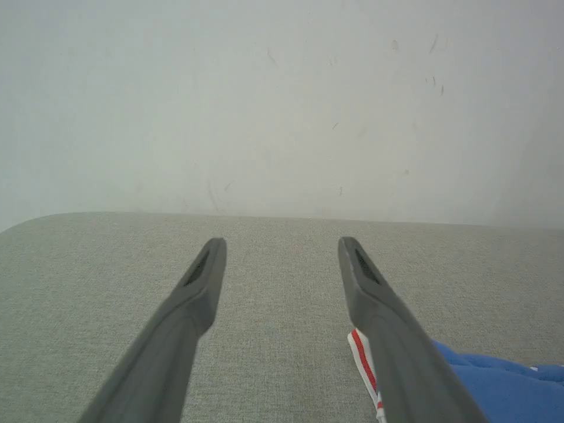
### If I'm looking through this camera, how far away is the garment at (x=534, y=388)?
About 193mm.

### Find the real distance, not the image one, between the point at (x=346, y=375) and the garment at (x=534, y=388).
Roughly 134mm.

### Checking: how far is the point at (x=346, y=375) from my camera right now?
It's 212mm away.

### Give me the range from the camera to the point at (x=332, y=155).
557mm.

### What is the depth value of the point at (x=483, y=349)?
It's 229mm away.

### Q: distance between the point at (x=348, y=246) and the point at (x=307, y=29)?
That's roughly 463mm.

